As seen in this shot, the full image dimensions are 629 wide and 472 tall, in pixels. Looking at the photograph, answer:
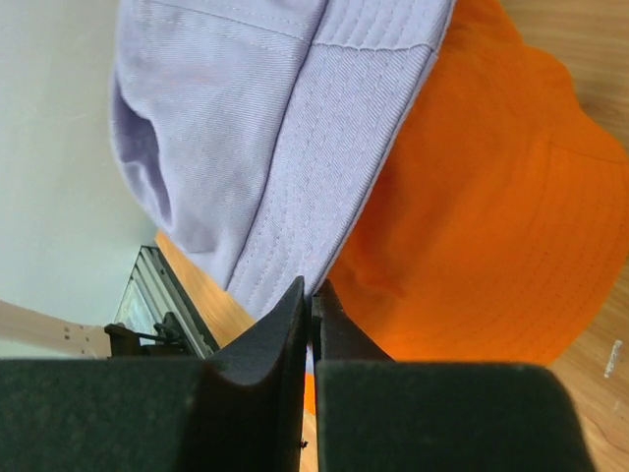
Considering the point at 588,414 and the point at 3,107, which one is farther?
the point at 3,107

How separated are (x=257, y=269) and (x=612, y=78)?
299 mm

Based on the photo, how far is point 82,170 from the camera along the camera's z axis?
757 mm

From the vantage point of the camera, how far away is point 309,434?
0.054m

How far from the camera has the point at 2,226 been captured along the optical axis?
730mm

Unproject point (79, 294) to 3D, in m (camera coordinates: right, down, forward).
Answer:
(-0.471, 0.117, 0.863)

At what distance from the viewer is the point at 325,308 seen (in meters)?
0.112

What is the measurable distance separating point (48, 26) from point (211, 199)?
665 millimetres

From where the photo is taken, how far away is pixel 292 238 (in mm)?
145

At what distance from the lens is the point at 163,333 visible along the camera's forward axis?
2.335 feet

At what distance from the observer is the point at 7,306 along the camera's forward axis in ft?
1.535

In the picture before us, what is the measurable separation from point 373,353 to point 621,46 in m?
0.335

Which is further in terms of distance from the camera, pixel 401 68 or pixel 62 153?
pixel 62 153

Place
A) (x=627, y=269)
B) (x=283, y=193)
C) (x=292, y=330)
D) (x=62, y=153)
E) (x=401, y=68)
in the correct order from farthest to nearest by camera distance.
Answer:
(x=62, y=153), (x=627, y=269), (x=283, y=193), (x=401, y=68), (x=292, y=330)

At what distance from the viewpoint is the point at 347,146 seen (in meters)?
0.130

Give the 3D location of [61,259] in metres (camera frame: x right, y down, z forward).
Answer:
(-0.476, 0.044, 0.811)

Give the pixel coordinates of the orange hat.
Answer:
(508, 226)

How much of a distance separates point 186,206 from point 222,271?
0.029 m
